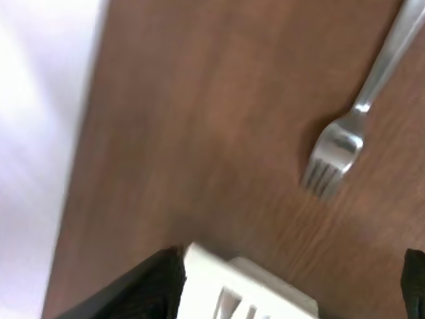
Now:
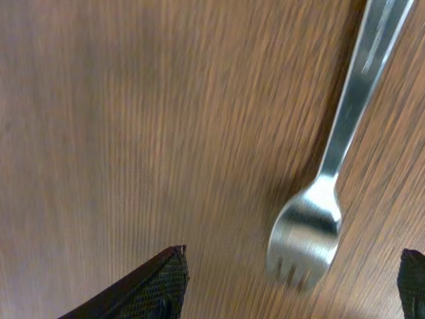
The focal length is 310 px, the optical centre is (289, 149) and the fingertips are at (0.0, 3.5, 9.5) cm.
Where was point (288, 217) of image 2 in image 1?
[326, 138]
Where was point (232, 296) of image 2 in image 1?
[272, 199]
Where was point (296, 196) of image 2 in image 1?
[335, 122]
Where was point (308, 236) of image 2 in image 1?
[336, 154]
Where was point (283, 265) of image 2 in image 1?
[315, 173]
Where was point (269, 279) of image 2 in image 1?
[302, 187]
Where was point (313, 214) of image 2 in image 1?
[343, 140]
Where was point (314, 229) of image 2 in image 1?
[341, 150]
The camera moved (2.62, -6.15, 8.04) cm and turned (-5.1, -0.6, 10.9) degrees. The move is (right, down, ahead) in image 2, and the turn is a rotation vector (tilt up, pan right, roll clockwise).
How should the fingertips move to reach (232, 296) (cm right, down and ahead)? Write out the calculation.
Match in image 1: (272, 199)
Lens distortion: small
Corrected for the turn = (272, 199) rotated by (5.1, 0.6, -10.9) degrees = (282, 173)
Shift in y = 173 - 296 = -123 px
Pixels from centre = 173 - 149 = 24 px
Depth = (focal length * move down - pixels from centre * move ahead) / shift = (310 * (-6.15) - 24 * 8.04) / (-123) = (-1906.5 - 192.96) / (-123) = -2099.46 / (-123) = 17.1 cm
Right of the camera = (x - centre x) * depth / focal length = (232 - 289) * 17.1 / 310 = -3.1 cm
Down from the camera = (y - centre y) * depth / focal length = (296 - 149) * 17.1 / 310 = 8.1 cm
From the fingertips = (right, down, depth) - fingertips = (-3.1, 8.1, 17.1) - (0.0, 3.5, 9.5) = (-3.1, 4.6, 7.6) cm
Between the fingers? no
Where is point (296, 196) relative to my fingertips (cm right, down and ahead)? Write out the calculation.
Match in image 1: (335, 122)
Lens distortion: small
Corrected for the turn = (335, 122) rotated by (5.1, 0.6, -10.9) degrees = (330, 85)
Shift in y = 85 - 196 = -111 px
Pixels from centre = 85 - 149 = -64 px
Depth = (focal length * move down - pixels from centre * move ahead) / shift = (310 * (-6.15) - (-64) * 8.04) / (-111) = (-1906.5 - (-514.56)) / (-111) = -1391.94 / (-111) = 12.5 cm
Right of the camera = (x - centre x) * depth / focal length = (296 - 289) * 12.5 / 310 = 0.3 cm
Down from the camera = (y - centre y) * depth / focal length = (196 - 149) * 12.5 / 310 = 1.9 cm
From the fingertips = (right, down, depth) - fingertips = (0.3, 1.9, 12.5) - (0.0, 3.5, 9.5) = (0.3, -1.6, 3.0) cm
Between the fingers? no
